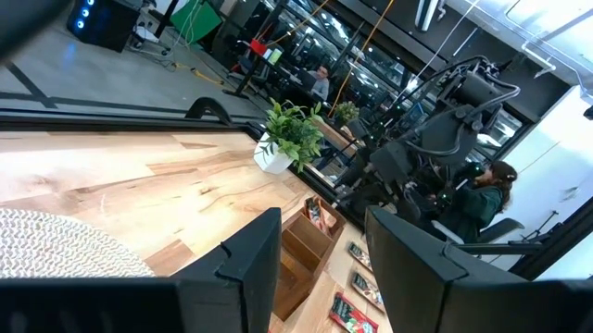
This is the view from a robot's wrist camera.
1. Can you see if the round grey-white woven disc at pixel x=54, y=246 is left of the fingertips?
yes
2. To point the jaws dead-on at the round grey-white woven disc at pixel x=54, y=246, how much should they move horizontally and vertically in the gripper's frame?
8.0 in to the left; 3.2 in down
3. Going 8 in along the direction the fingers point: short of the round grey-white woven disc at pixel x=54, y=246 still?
no
